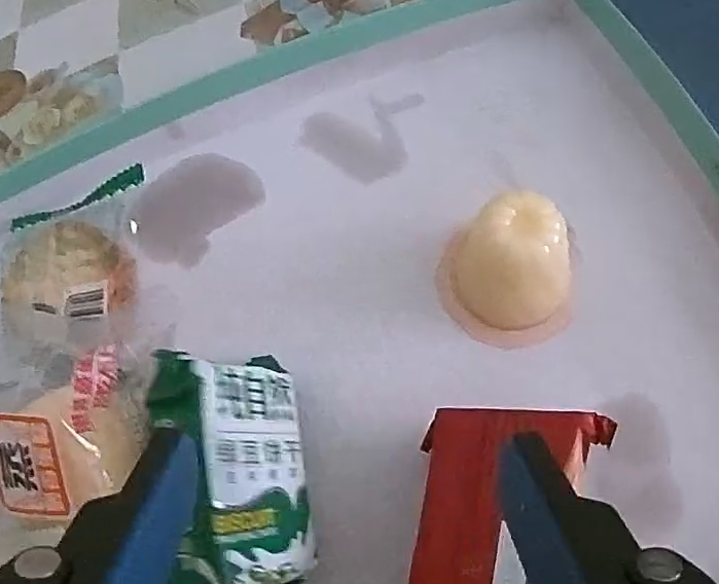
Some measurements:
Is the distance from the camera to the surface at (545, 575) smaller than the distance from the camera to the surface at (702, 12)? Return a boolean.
true
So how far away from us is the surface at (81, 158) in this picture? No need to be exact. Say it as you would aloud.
twenty-three centimetres
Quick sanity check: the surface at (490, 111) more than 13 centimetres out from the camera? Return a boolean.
true
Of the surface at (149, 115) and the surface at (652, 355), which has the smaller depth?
the surface at (652, 355)
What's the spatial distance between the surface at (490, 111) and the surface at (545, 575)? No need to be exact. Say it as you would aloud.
eighteen centimetres
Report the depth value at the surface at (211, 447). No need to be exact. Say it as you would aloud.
fourteen centimetres
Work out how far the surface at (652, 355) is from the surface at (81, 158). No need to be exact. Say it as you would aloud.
twenty-two centimetres
